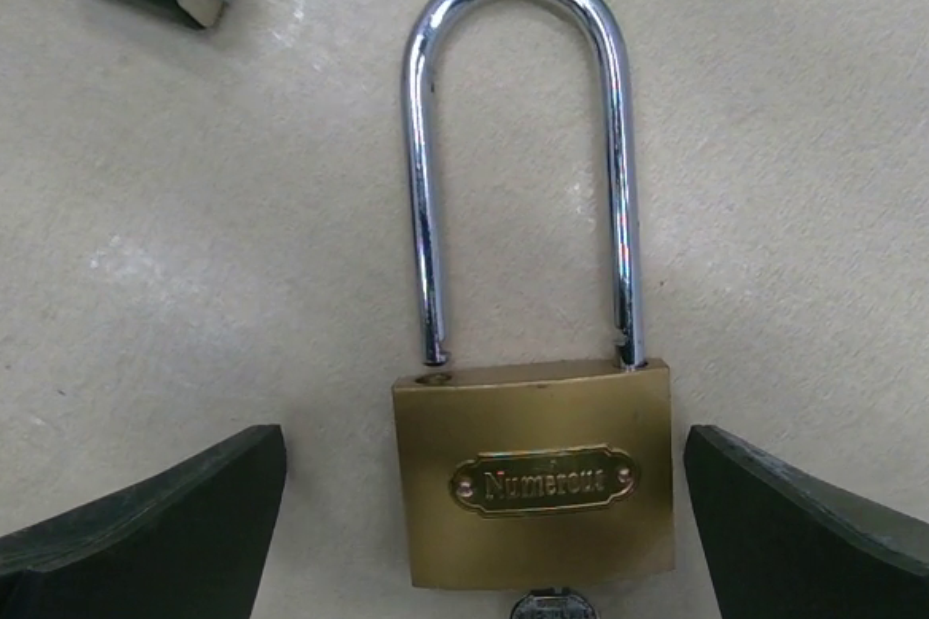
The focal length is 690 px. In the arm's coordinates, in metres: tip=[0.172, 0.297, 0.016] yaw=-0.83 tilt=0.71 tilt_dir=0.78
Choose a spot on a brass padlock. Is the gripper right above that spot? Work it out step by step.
Brass padlock: pixel (533, 444)
Spot straight below the gripper: (484, 449)
Offset right in the picture ≈ 0.010 m
Offset up in the picture ≈ 0.004 m
Picture right, in the arm's axes = (cos(yaw), sin(yaw)) = (cos(-0.83), sin(-0.83)) = (0.675, -0.738)
Picture up, in the arm's axes = (-sin(yaw), cos(yaw)) = (0.738, 0.675)
Move = offset right × picture right + offset up × picture up = 0.010 × (0.675, -0.738) + 0.004 × (0.738, 0.675) = (0.010, -0.005) m
New position = tip + move = (0.172, 0.297) + (0.010, -0.005) = (0.182, 0.292) m
Length of the move = √(0.010² + (-0.005)²) = 0.011 m
Lined up (within 0.02 m)? 0.011 < 0.02, so yes
